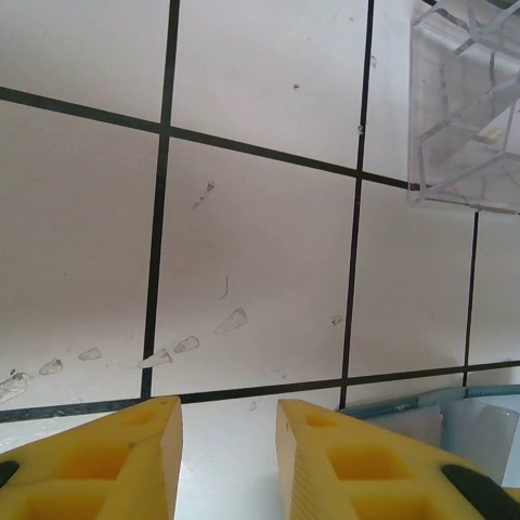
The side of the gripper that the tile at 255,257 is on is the right.
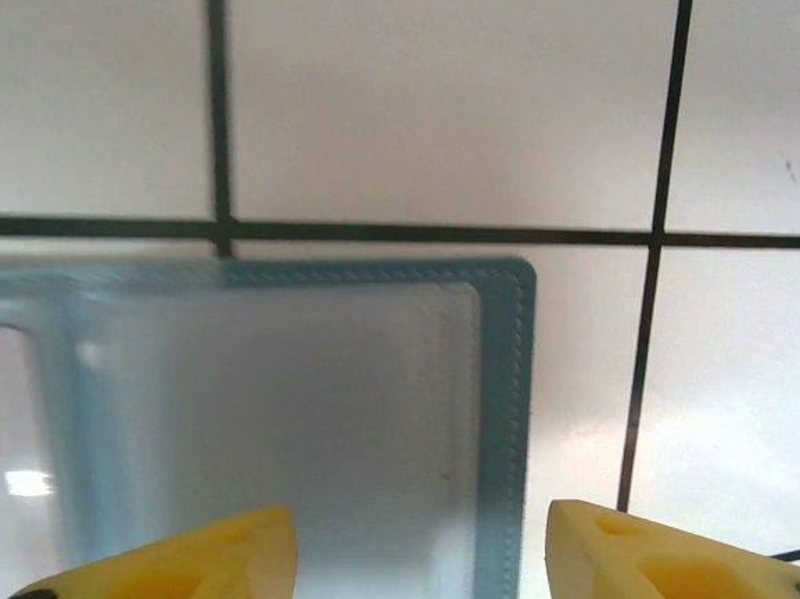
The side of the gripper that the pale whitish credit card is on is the left.
